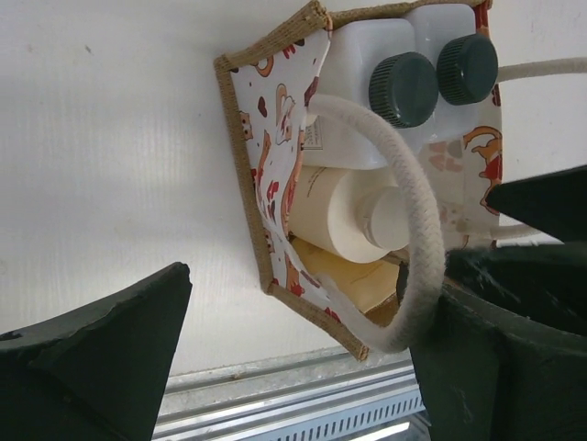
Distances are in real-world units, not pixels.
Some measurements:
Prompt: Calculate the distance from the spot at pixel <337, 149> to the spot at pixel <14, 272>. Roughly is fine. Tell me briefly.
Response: My estimate is 10 inches.

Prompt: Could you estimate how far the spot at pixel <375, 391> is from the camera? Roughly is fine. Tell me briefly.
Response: Estimated at 18 inches.

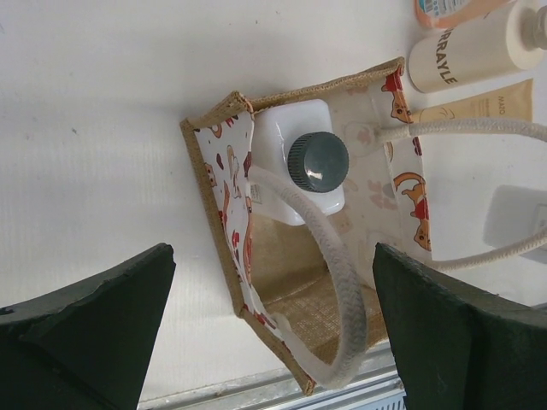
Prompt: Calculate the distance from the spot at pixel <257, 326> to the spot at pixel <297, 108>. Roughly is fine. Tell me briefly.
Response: My estimate is 9 inches.

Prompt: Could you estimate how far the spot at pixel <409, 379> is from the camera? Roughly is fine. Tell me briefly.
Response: Estimated at 4 inches.

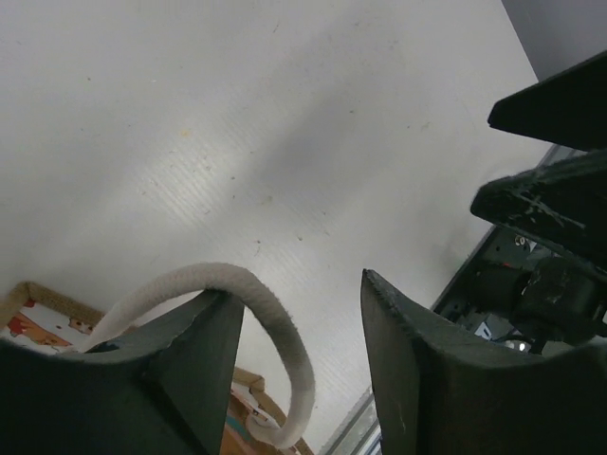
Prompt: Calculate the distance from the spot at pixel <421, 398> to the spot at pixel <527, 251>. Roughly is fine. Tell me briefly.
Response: My estimate is 20 inches.

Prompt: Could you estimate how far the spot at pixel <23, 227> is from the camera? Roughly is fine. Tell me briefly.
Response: Estimated at 10 inches.

